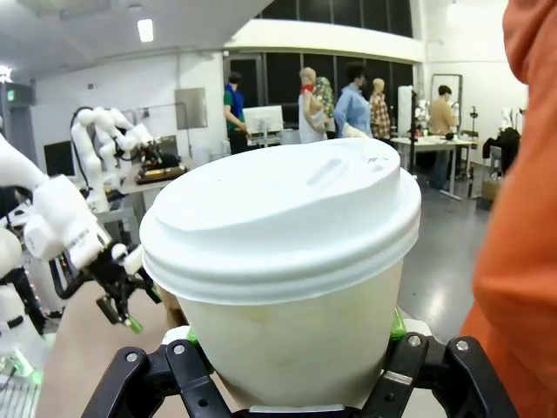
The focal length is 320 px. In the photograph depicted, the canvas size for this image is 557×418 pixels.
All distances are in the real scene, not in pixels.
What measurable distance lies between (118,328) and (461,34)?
7.580m

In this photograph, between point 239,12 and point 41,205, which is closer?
point 41,205

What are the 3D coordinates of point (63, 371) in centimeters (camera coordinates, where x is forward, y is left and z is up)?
(53.4, 48.3, -34.8)

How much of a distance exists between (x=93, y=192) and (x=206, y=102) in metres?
4.614

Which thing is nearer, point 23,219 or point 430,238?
point 23,219

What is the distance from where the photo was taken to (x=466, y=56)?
529.3 centimetres

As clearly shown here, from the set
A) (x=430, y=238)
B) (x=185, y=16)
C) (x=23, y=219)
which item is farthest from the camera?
(x=185, y=16)

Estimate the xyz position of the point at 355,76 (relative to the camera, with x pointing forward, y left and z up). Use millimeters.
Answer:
(2752, -732, 1334)

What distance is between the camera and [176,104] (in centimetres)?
585.7

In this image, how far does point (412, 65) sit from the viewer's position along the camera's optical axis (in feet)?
22.140

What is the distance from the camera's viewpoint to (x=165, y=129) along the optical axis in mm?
5918

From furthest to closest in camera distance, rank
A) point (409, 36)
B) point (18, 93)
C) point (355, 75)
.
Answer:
point (409, 36)
point (18, 93)
point (355, 75)

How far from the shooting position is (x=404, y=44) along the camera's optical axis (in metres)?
6.497

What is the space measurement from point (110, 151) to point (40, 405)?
2.603m

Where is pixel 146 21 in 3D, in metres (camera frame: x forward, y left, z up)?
(3.346, 1.730, 2.562)

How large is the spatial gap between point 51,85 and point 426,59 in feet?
27.703

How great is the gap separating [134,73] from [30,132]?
241.7cm

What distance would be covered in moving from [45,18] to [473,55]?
7.239 metres

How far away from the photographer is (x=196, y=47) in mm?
5584

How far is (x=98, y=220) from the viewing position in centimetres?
196.4

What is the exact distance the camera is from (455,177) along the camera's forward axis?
4.965 meters

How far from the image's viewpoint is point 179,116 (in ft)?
19.511
